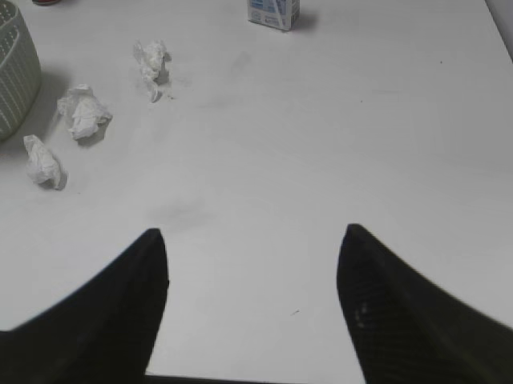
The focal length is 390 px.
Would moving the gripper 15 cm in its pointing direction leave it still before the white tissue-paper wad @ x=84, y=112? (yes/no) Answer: yes
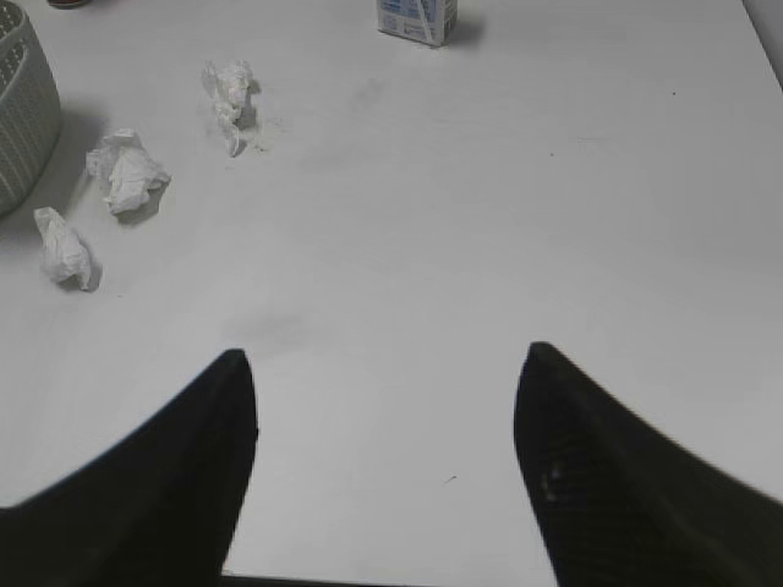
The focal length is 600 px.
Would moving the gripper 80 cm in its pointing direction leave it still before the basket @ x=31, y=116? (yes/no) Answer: no
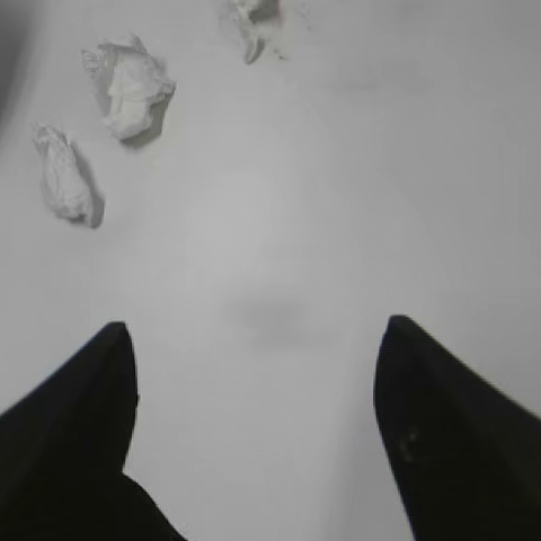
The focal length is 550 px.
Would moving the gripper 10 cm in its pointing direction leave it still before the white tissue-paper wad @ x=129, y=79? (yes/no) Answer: yes
